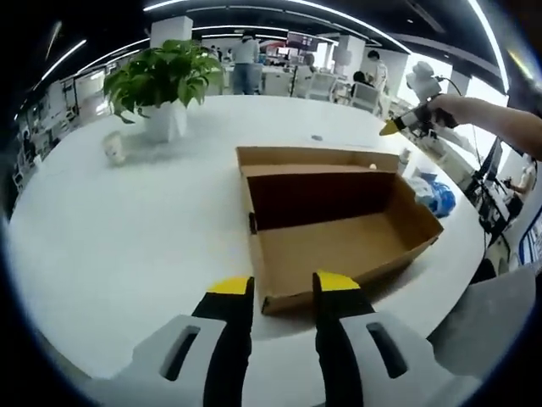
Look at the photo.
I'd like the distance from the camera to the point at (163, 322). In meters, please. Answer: 0.147m
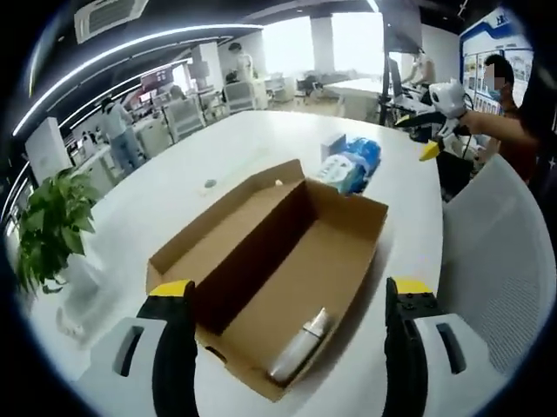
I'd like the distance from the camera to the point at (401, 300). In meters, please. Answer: 0.072m
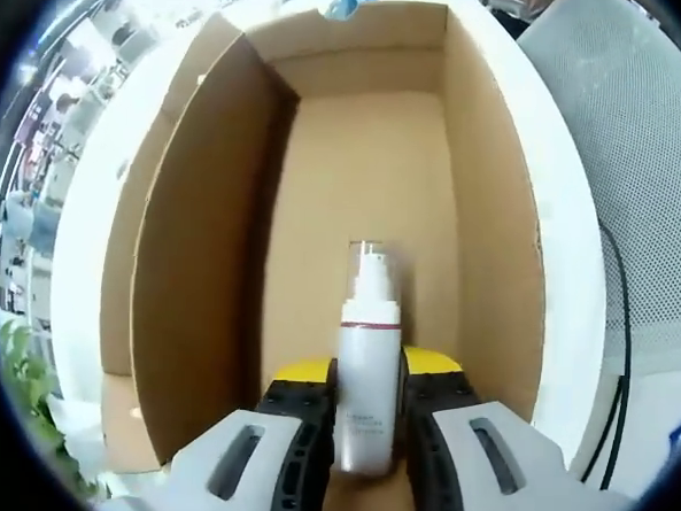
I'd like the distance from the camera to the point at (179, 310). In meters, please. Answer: 0.106m
